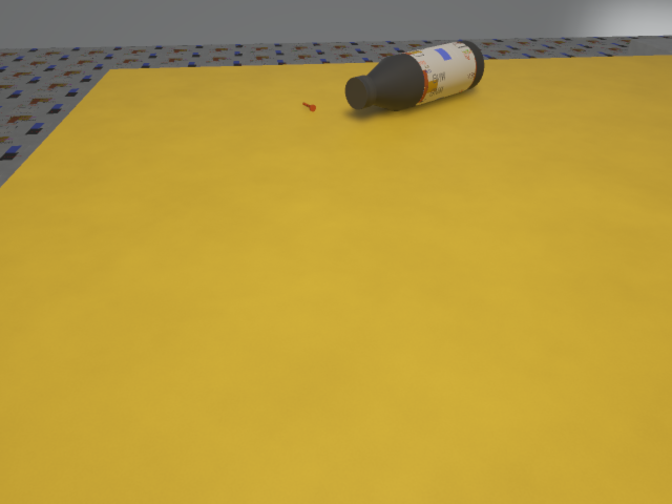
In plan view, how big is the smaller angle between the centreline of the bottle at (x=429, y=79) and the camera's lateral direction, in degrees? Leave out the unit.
42
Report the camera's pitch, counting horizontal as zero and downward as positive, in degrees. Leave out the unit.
33
